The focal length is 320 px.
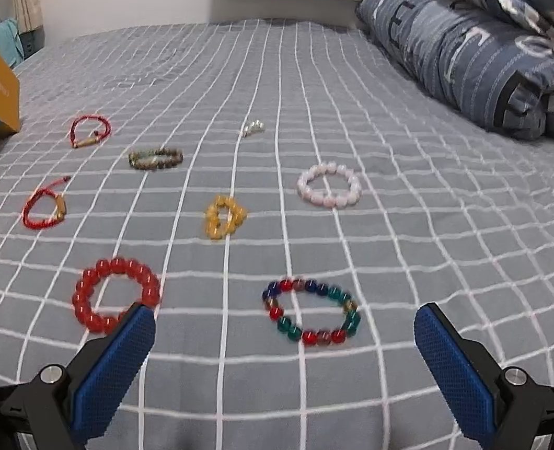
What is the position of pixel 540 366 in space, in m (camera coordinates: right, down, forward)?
(0.195, 0.108, 0.162)

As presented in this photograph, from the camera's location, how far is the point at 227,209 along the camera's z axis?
0.30 metres

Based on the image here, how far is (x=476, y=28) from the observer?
0.48 meters

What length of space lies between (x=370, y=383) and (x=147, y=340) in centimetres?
13.7

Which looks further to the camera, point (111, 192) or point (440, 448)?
point (111, 192)

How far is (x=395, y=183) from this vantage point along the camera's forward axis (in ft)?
1.15

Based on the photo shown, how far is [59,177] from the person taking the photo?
33.3cm

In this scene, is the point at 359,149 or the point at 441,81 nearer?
the point at 359,149

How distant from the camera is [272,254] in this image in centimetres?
26.4

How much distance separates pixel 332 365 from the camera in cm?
18.4

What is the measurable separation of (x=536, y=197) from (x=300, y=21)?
110.9 cm

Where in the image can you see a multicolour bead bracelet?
(312, 311)

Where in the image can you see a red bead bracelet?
(116,295)

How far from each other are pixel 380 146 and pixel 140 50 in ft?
3.02

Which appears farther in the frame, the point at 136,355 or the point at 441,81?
the point at 441,81

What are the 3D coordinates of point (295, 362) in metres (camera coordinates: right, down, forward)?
(0.011, 0.085, 0.186)

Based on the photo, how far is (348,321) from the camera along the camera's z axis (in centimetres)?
20.8

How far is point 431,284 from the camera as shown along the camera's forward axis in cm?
24.3

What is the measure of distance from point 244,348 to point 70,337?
125 mm
